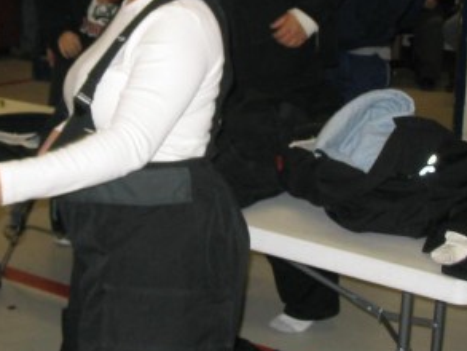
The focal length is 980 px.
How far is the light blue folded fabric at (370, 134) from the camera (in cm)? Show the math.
Opposite edges: (394, 88), (336, 161)
Real span ~ 24.3 cm
Span in pixels = sqrt((394 - 336)**2 + (161 - 88)**2) = 93 px
Depth = focal length * real span / span in pixels = 980 * 24.3 / 93 = 256.1 cm
